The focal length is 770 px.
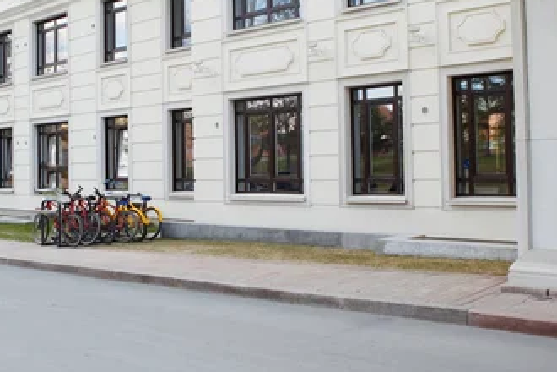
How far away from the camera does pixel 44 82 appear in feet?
73.4

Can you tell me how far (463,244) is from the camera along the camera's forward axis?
1199 centimetres

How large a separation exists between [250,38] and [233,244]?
172 inches

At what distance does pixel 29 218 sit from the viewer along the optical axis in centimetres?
2261

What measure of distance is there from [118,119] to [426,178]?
983 centimetres

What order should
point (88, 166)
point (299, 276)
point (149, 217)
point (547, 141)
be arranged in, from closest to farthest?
point (547, 141) → point (299, 276) → point (149, 217) → point (88, 166)

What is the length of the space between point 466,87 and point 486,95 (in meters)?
0.39

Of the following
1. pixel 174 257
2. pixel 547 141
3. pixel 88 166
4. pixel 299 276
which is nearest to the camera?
pixel 547 141

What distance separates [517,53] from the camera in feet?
29.7

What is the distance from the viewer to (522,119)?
9.08 m

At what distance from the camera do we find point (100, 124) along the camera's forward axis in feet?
67.3

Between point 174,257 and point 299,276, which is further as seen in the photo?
point 174,257

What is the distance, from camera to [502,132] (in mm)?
12800

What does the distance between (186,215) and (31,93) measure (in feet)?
26.2

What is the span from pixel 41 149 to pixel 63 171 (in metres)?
1.39

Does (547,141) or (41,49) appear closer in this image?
(547,141)

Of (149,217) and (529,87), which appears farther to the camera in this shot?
(149,217)

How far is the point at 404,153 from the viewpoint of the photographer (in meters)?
13.9

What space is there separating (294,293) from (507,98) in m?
5.53

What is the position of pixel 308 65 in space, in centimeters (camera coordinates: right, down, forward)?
(58, -237, 1513)

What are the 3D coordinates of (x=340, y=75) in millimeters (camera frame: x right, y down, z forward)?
(1166, -2098, 14620)

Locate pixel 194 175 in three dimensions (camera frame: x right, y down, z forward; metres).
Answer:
(-1.88, -0.25, 17.32)

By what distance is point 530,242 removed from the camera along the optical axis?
906 centimetres
